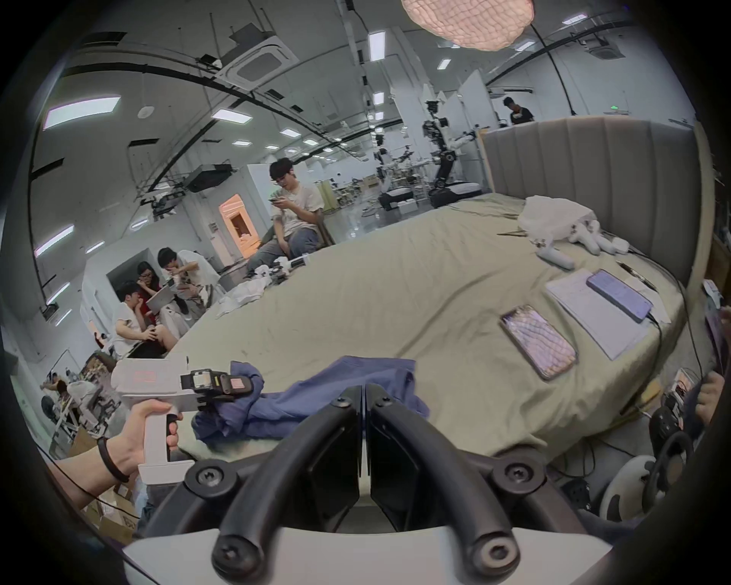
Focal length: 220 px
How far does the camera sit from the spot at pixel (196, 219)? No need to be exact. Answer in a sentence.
From the look of it, the spot at pixel (196, 219) is 5865 mm from the camera.
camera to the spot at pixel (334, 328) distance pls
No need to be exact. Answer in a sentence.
The camera depth at the spot at pixel (334, 328) is 508 mm.
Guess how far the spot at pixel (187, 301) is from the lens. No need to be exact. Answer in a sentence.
Along the camera's viewing axis, the spot at pixel (187, 301) is 1841 mm out.
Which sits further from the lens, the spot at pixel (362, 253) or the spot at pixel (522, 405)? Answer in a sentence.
In this photo, of the spot at pixel (522, 405) and the spot at pixel (362, 253), the more distant one is the spot at pixel (362, 253).
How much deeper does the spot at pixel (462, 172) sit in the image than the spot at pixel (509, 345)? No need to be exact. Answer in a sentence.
From the viewpoint, the spot at pixel (462, 172) is farther than the spot at pixel (509, 345) by approximately 3291 mm.
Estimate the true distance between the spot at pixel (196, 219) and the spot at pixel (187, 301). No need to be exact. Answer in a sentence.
A string stretched from the spot at pixel (196, 219) to the spot at pixel (187, 301) would measure 6324 mm.
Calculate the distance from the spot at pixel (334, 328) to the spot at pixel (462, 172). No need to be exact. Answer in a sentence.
The Euclidean distance from the spot at pixel (334, 328) to the spot at pixel (462, 172) measures 4415 mm.
